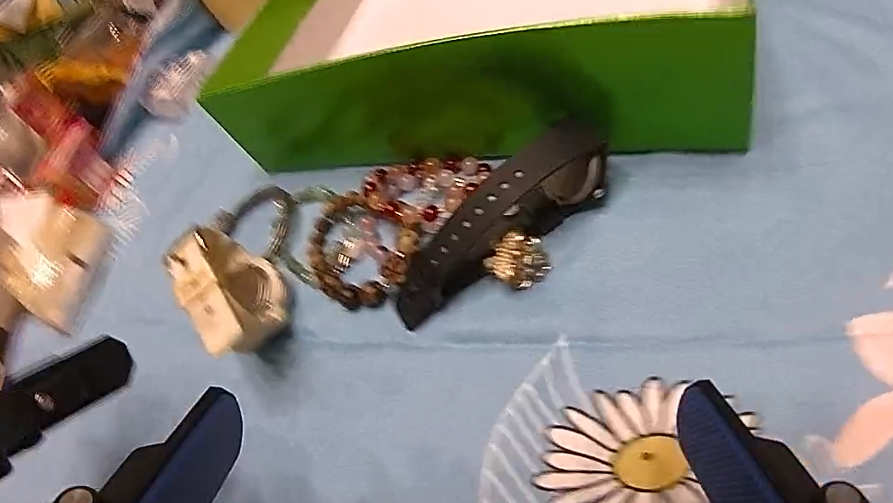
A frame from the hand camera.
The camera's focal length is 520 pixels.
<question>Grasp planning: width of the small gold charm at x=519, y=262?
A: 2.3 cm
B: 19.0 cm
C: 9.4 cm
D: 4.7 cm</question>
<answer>A</answer>
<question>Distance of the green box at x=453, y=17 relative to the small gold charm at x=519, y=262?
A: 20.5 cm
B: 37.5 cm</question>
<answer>A</answer>
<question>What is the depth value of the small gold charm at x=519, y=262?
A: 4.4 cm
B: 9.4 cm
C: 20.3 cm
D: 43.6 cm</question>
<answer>C</answer>
